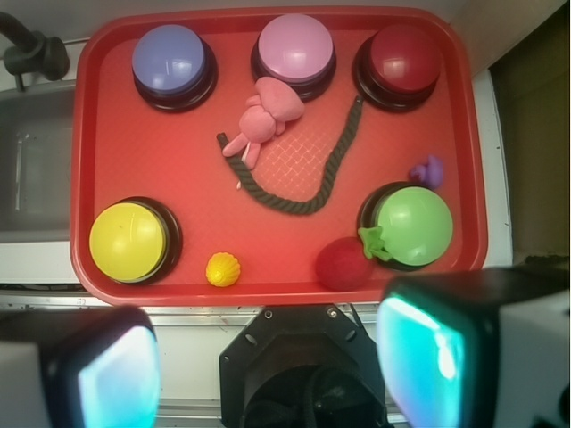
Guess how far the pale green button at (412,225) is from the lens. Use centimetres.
25.5 cm.
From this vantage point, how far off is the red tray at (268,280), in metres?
0.285 m.
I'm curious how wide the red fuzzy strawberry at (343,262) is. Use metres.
0.047 m.
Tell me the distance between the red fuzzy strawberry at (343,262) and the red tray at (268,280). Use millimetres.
76 mm.
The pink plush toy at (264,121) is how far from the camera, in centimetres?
26.9 cm.
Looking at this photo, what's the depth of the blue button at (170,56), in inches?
10.4 in.
